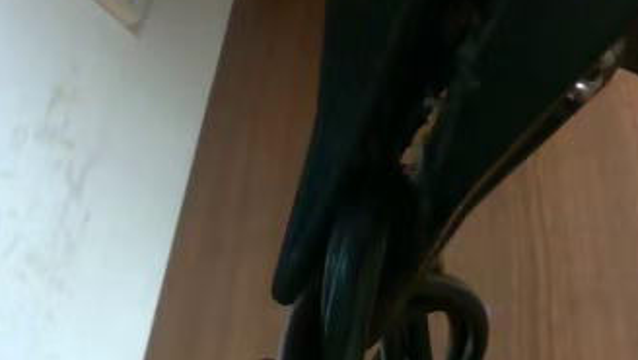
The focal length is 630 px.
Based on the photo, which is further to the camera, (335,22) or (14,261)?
(14,261)

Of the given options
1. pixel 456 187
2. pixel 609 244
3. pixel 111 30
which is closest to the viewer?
pixel 456 187

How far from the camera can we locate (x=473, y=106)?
0.091 m

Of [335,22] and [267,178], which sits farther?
[267,178]

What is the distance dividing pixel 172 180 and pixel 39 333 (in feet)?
0.805

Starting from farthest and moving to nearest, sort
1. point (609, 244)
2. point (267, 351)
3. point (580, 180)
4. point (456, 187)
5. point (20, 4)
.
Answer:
point (20, 4), point (267, 351), point (580, 180), point (609, 244), point (456, 187)

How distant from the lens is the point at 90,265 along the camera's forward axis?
636mm

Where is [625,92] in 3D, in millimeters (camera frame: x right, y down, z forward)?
(236, -67, 483)

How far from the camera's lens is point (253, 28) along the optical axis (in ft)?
2.923

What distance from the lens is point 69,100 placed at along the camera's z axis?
66.8 centimetres

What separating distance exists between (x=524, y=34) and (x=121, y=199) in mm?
653

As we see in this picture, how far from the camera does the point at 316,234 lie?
10.5cm

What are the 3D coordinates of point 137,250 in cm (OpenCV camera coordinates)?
(-19.8, 7.6, 69.0)

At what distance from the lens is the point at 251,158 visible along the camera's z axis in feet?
2.391

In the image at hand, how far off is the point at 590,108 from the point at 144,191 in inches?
18.66

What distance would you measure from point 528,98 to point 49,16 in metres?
0.687

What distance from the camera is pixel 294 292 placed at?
109mm

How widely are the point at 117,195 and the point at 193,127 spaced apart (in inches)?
6.52

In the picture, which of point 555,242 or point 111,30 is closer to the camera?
point 555,242

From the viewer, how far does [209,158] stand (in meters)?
0.782

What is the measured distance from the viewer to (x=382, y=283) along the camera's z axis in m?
0.102

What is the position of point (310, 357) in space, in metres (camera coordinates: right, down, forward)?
(-0.001, 0.026, 0.092)

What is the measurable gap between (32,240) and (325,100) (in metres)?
0.564
